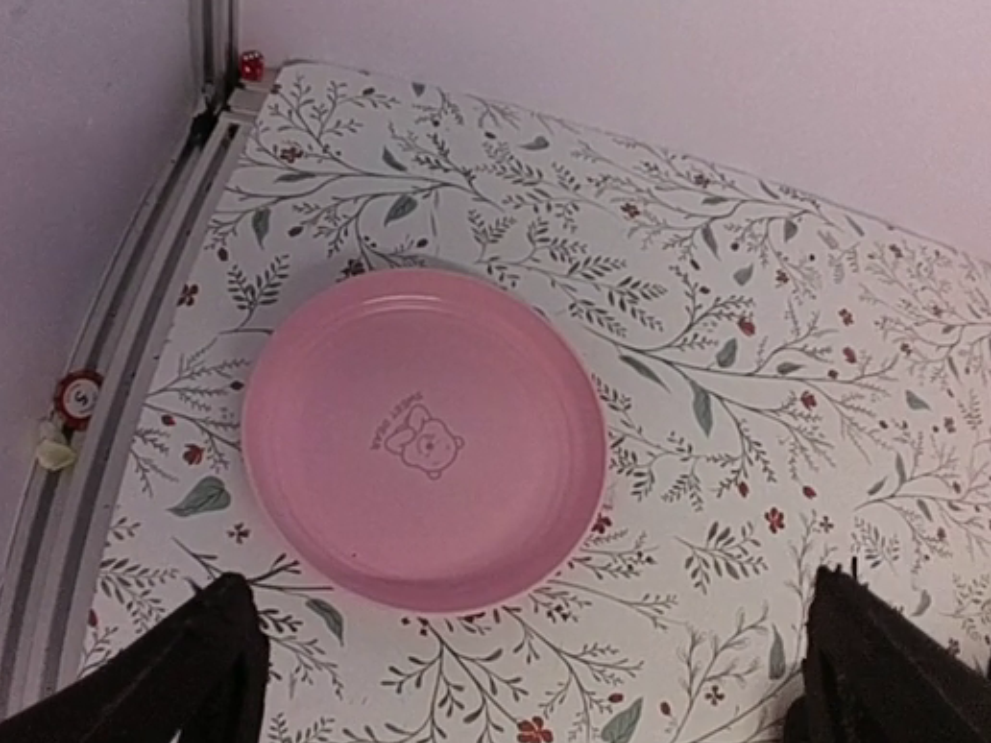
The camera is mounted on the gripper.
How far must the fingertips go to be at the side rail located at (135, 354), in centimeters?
34.7 centimeters
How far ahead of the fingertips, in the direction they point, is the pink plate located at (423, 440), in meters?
0.218 meters
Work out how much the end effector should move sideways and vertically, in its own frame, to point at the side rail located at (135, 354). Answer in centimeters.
left by 24.0 centimeters; down by 9.8 centimeters
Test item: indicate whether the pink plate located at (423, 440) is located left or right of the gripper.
left
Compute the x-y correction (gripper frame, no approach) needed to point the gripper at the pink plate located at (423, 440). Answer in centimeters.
left by 6.1 centimeters; down by 14.0 centimeters
